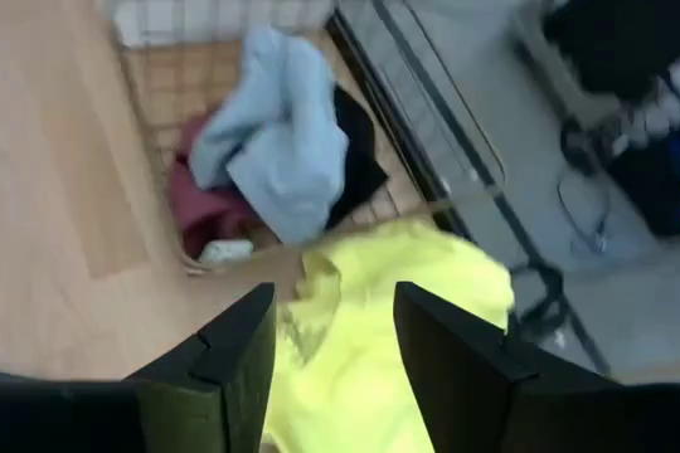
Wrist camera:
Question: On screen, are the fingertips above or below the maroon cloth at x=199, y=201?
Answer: below

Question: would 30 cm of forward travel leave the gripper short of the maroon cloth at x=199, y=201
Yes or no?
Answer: no

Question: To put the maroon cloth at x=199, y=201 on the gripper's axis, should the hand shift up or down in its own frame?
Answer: down

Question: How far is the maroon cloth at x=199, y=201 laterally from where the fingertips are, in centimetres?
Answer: left: 8.5

